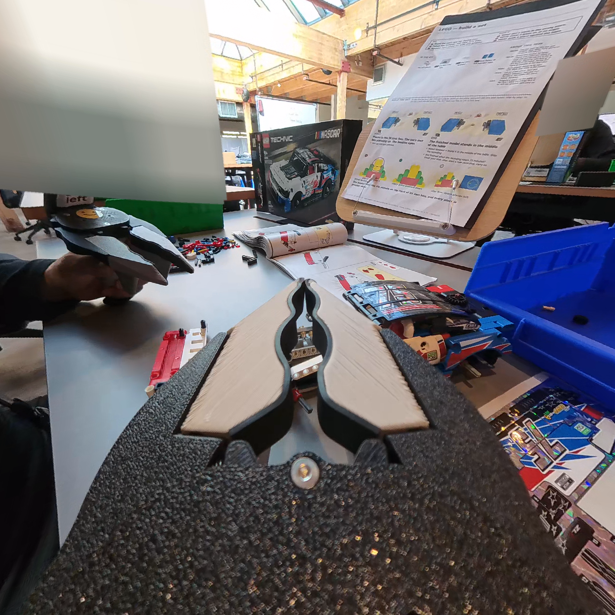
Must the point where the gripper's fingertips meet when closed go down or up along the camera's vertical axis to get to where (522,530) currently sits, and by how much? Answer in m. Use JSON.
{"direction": "down", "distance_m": 0.055}

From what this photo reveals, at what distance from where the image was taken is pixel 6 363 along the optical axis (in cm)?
130.1

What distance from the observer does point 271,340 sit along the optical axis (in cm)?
9.1

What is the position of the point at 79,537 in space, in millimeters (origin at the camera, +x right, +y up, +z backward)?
(-41, -41, -46)

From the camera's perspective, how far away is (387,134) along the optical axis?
0.564 metres

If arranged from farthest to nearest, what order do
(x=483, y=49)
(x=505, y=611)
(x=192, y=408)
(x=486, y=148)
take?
(x=483, y=49) → (x=486, y=148) → (x=192, y=408) → (x=505, y=611)

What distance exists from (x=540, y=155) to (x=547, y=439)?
1803 mm

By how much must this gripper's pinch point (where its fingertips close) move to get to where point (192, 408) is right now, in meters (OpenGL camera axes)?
(-0.030, -0.041, 0.085)

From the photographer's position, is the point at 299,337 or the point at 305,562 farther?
the point at 299,337

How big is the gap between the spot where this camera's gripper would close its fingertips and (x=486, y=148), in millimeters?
506

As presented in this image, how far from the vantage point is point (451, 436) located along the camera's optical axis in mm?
62

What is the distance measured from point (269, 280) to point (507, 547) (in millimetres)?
425

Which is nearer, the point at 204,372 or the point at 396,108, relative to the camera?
the point at 204,372

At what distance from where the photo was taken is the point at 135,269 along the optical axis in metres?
0.282

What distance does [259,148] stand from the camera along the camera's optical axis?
0.892 metres

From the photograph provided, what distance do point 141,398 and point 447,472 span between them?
251mm

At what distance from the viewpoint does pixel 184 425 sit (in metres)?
0.064

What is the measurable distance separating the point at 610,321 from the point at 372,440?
44.1 centimetres

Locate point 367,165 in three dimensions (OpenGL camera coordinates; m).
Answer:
(0.136, 0.321, -0.585)

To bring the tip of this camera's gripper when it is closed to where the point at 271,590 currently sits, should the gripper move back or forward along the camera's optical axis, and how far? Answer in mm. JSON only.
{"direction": "back", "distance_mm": 115}

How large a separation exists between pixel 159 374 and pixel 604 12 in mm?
7670

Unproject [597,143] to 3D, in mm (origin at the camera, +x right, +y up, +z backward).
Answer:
(1524, 863, -1354)

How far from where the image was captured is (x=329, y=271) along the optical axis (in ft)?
1.538

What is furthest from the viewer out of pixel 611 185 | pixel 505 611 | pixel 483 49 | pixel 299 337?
pixel 611 185

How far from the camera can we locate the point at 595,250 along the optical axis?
362mm

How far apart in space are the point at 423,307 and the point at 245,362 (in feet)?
0.606

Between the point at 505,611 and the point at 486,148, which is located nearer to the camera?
the point at 505,611
